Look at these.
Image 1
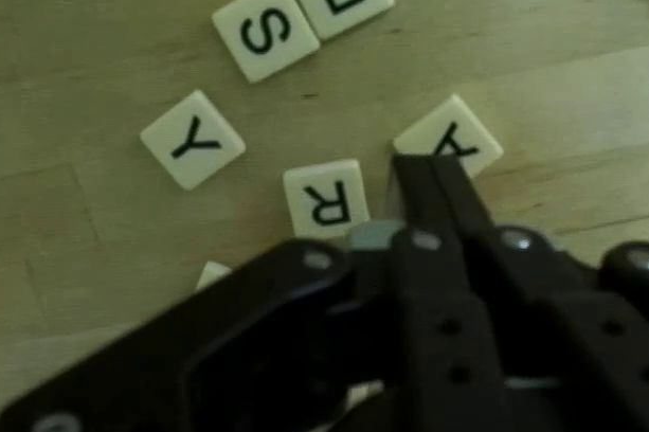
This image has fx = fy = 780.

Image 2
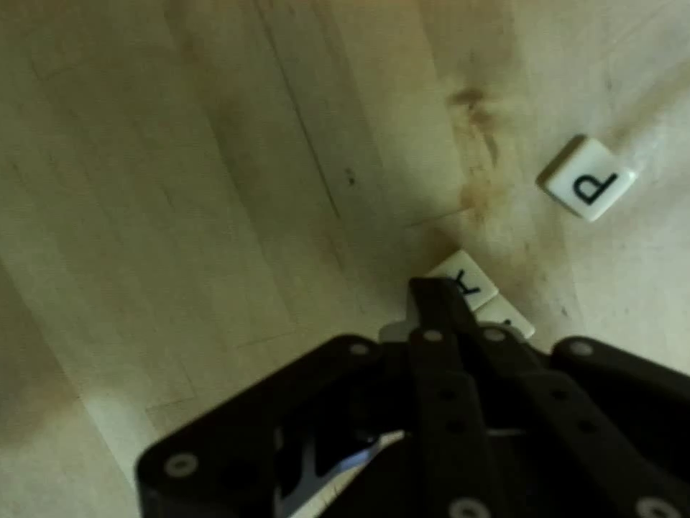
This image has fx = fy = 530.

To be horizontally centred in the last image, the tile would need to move left.
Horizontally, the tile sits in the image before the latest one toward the left.
